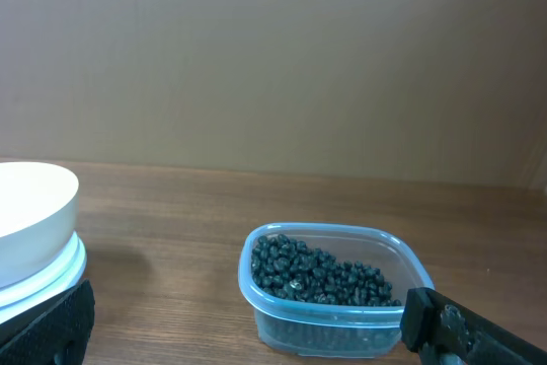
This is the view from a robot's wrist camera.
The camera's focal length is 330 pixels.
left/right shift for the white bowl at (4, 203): Left by 28.3 cm
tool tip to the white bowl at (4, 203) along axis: 25.0 cm
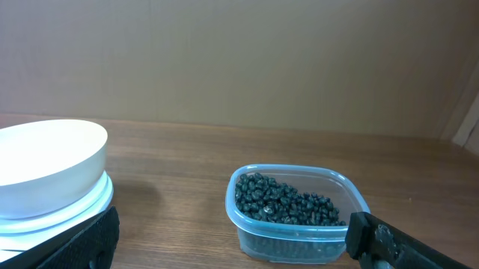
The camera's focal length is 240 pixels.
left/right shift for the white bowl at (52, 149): Left by 28.3 cm
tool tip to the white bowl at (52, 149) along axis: 25.0 cm
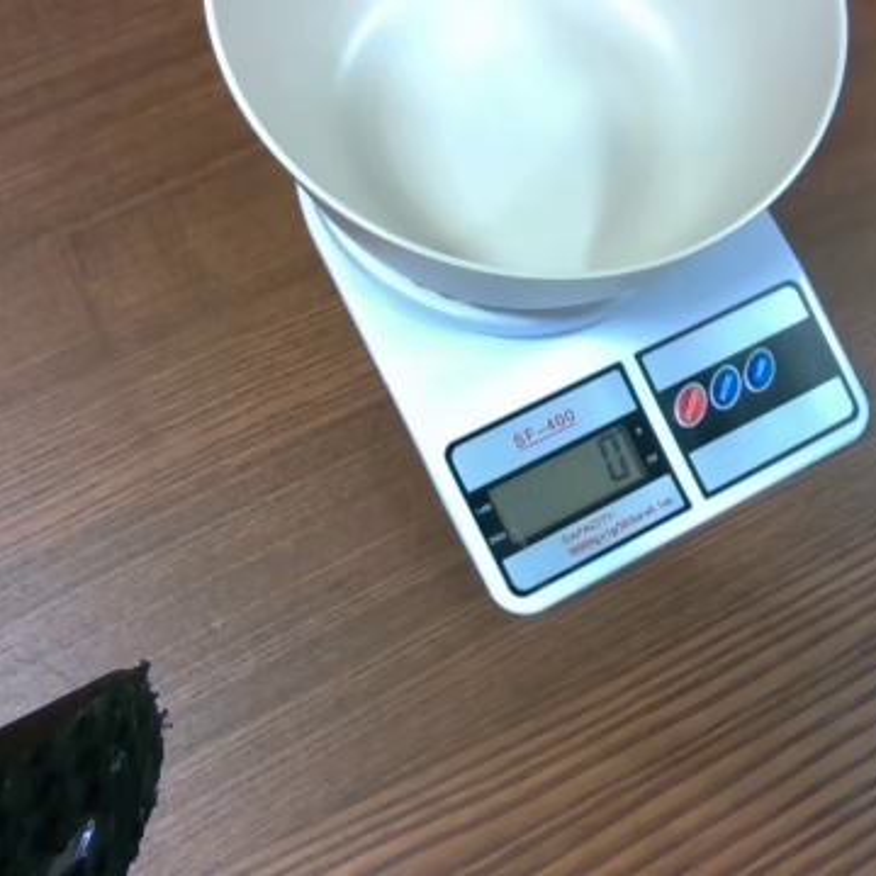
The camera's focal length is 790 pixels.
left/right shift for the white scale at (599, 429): Right by 1.9 cm
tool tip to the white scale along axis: 16.9 cm
